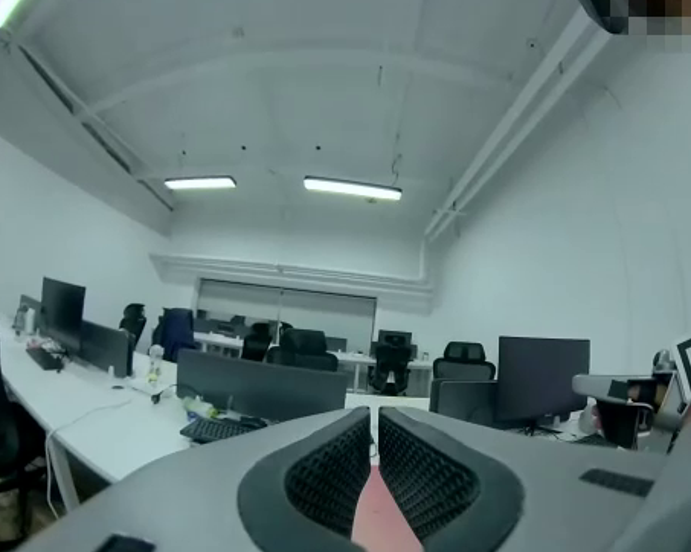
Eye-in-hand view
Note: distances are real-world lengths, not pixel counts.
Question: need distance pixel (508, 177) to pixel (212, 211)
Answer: about 194.0 inches

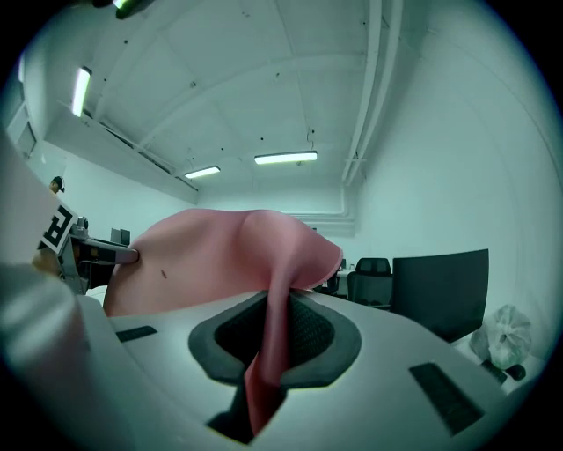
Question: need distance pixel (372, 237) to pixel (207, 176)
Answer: about 191.8 inches

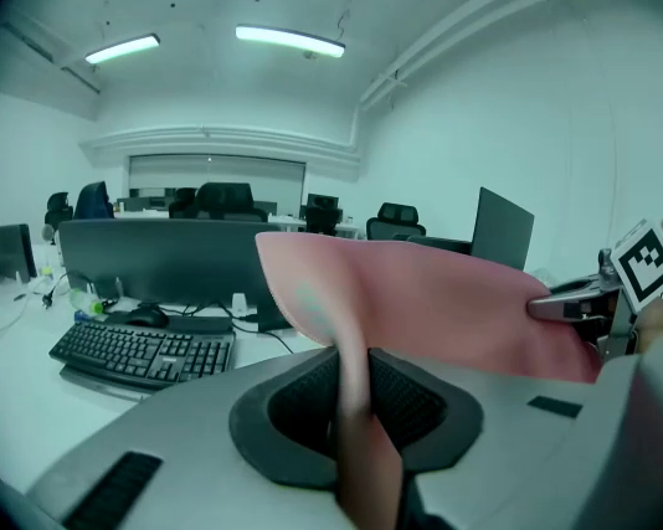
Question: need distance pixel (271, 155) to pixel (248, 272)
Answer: about 128.1 inches

